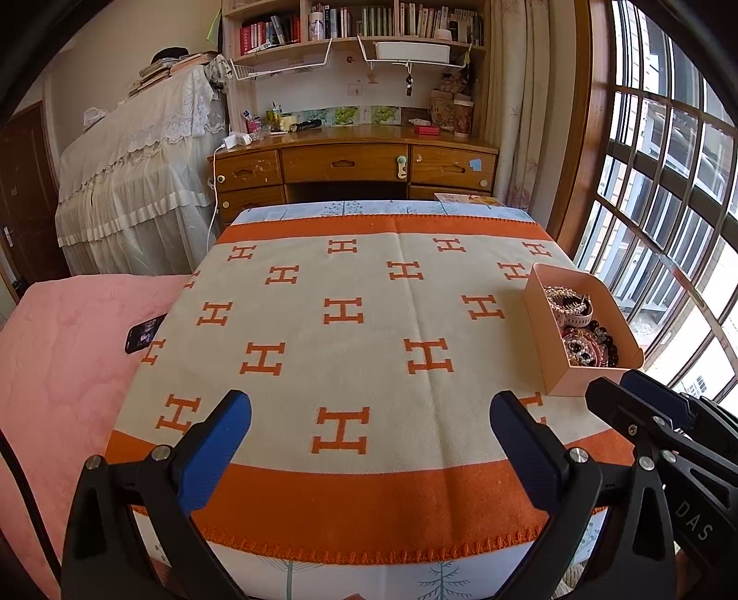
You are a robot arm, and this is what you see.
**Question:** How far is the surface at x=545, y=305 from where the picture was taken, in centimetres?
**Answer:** About 27 centimetres from the camera.

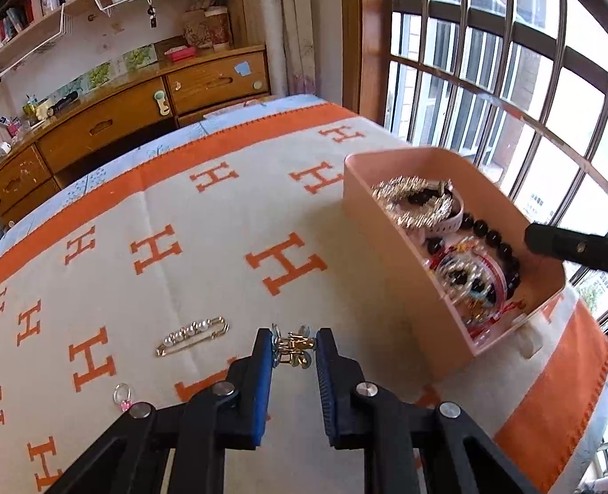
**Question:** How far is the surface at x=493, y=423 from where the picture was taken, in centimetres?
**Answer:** About 11 centimetres from the camera.

